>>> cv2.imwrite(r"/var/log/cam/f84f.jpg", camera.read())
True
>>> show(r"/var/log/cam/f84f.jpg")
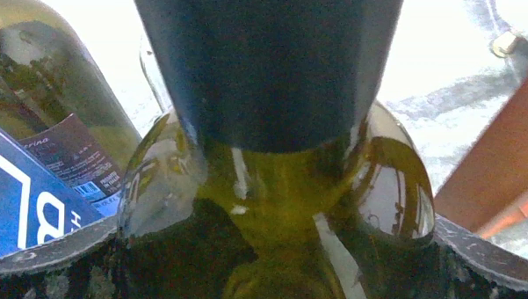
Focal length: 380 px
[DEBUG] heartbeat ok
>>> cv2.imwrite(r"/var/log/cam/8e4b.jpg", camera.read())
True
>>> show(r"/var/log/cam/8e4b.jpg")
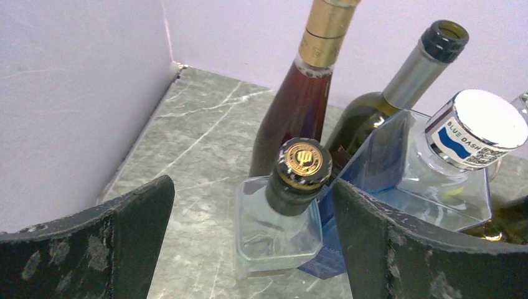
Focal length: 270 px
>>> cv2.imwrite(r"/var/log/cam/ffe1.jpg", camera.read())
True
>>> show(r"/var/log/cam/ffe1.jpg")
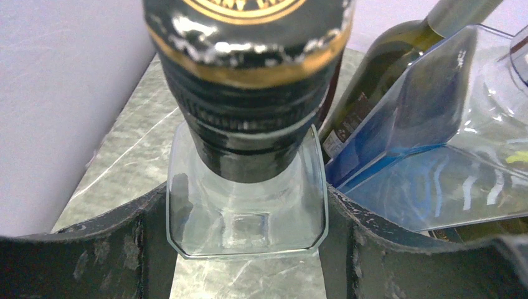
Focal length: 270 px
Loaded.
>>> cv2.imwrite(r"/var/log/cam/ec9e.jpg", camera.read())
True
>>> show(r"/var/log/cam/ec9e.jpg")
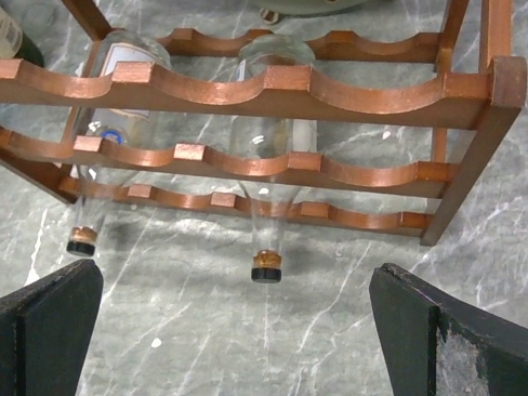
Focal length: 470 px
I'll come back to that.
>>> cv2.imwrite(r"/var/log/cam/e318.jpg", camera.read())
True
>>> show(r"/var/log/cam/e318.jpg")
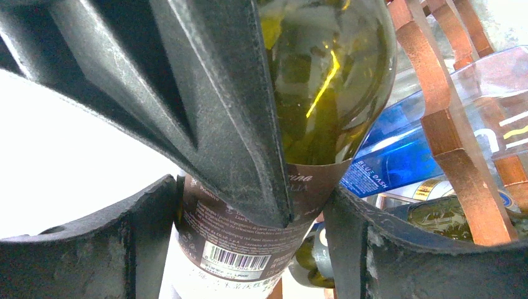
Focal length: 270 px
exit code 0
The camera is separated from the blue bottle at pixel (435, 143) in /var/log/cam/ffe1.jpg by 9.4 cm.
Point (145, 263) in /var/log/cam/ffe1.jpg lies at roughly 9.3 cm from the camera.
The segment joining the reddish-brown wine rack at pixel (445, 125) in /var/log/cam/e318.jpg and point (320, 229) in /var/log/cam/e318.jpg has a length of 18.5 cm.
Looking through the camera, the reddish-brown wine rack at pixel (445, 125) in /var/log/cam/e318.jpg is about 14.4 cm away.
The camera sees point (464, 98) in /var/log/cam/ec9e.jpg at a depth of 24.4 cm.
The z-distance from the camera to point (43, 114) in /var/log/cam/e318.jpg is 49.8 cm.
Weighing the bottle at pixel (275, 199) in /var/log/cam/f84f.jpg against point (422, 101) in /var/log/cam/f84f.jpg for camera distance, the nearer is the bottle at pixel (275, 199) in /var/log/cam/f84f.jpg.
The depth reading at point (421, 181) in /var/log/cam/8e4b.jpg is 13.8 cm.
